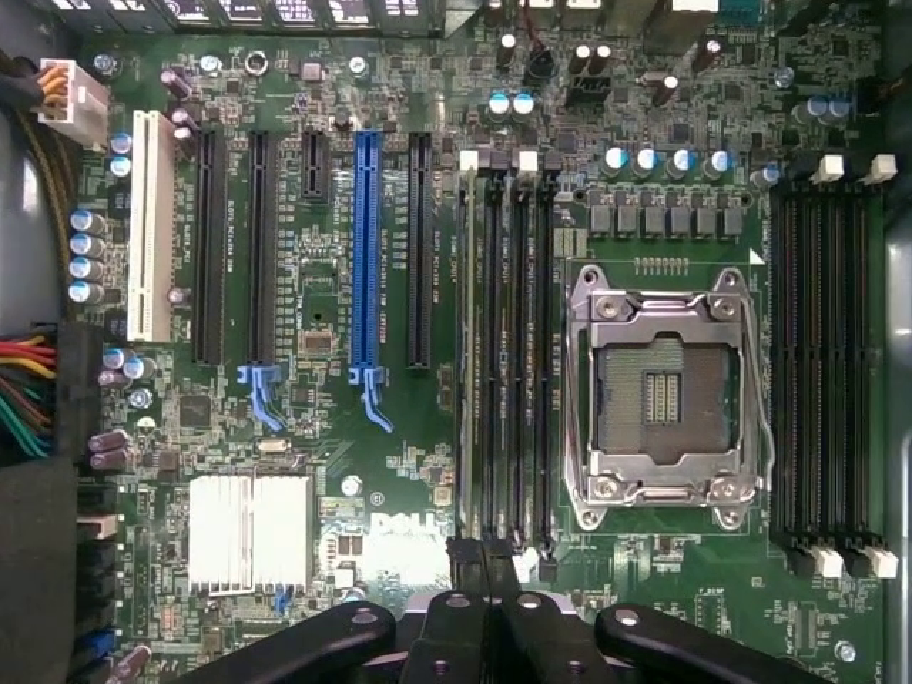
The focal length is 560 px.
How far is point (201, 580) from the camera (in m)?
0.208
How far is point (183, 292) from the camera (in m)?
0.211
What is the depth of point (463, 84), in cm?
22.3
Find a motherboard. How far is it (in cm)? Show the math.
Pixel: (523, 278)
Opposite edges: (111, 340), (882, 342)
Size in the image = √((882 - 111)² + (342 - 340)²) = 771 px
Real size ≈ 30.4 cm
Distance = focal length · real size / size in the image = 560 · 30.4 / 771 = 22.1 cm
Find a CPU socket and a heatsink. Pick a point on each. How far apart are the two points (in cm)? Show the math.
CPU socket: at (663, 406), depth ≈ 21.9 cm
Heatsink: at (251, 540), depth ≈ 20.9 cm
Gap across the image ≈ 16.5 cm
Depth gap = 21.9 - 20.9 = 1.0 cm
Distance = √(gap across the image² + depth gap²) = √(16.5² + 1.0²) = 16.5 cm
